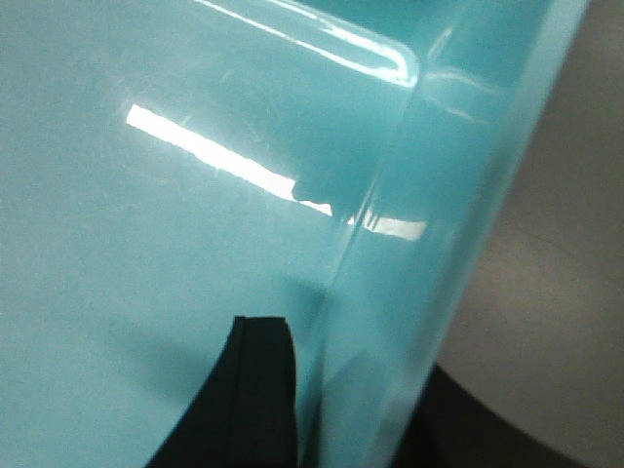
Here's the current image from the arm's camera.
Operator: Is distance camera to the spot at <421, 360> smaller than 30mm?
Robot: No
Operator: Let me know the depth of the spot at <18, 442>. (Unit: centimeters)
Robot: 16.6cm
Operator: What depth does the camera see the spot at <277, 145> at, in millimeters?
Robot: 167mm
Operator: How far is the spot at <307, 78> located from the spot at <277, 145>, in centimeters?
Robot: 2.6cm
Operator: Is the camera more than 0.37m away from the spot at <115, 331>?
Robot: No
